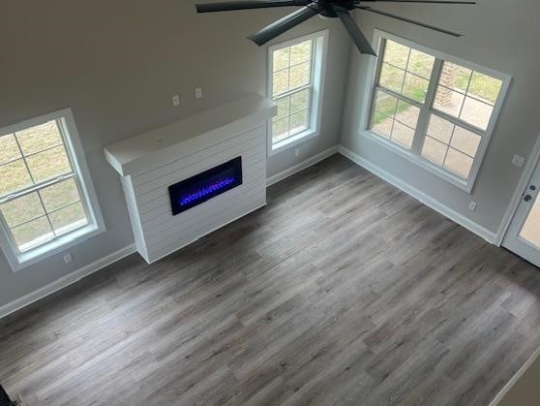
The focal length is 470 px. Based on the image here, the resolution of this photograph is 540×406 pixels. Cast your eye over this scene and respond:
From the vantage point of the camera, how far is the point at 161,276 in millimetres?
5506

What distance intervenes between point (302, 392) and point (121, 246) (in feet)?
8.96

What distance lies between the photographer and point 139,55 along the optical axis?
183 inches

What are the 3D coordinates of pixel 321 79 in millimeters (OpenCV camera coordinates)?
(710, -1688, 6471)

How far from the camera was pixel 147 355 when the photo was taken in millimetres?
4709

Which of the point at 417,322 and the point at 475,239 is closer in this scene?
the point at 417,322

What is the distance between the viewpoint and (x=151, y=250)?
18.3 feet

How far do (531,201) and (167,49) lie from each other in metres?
4.31

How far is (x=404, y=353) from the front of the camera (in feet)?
15.6

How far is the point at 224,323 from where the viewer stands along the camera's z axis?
501 cm

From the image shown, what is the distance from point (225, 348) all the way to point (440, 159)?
3.65 metres

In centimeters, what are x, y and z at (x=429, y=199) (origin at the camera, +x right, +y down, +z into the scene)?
(218, -5, 649)

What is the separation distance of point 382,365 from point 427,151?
2994mm

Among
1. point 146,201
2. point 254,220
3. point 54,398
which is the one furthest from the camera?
point 254,220

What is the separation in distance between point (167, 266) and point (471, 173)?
3.86 meters

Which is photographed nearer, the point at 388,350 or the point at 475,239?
the point at 388,350

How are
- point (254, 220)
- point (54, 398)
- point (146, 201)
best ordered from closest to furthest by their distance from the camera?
point (54, 398), point (146, 201), point (254, 220)

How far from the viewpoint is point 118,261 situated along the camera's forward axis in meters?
5.67

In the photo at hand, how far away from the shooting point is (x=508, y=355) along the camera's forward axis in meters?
4.73

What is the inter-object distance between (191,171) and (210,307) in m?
1.54

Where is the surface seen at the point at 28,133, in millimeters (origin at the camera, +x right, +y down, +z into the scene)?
(-2273, -656, 4398)

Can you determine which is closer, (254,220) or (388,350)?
(388,350)

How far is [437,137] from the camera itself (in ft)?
20.0
